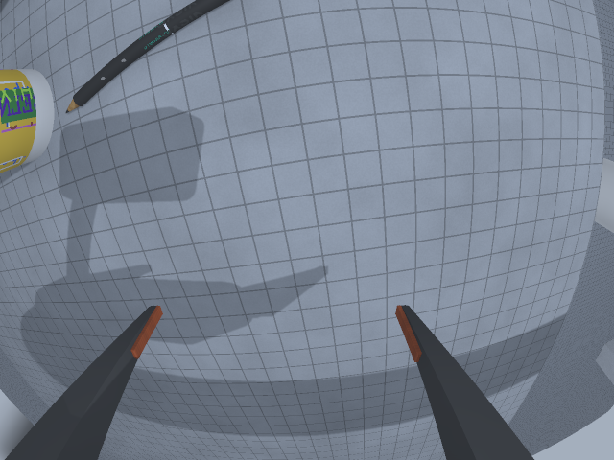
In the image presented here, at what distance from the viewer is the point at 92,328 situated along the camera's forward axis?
0.602ft

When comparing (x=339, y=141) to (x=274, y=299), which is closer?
(x=339, y=141)

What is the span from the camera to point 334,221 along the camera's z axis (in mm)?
148

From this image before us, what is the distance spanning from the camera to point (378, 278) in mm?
161

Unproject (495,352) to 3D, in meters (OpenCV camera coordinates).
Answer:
(0.151, 0.097, 0.192)

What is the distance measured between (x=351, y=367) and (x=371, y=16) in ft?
0.684

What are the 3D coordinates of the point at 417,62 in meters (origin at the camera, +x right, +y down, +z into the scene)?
(0.051, -0.077, 0.116)

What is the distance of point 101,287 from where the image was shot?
167 mm

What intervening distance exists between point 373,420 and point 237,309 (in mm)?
167

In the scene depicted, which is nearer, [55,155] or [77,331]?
[55,155]

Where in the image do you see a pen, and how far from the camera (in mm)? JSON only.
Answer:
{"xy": [142, 48], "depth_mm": 104}

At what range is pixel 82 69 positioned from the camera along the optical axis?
111 millimetres

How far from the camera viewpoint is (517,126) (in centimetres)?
12.5

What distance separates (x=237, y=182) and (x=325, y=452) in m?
0.285

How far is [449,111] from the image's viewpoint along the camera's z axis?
12.5 cm

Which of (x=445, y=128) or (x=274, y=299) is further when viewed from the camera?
(x=274, y=299)

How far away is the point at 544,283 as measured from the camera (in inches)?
6.55

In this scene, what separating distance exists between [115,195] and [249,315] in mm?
105
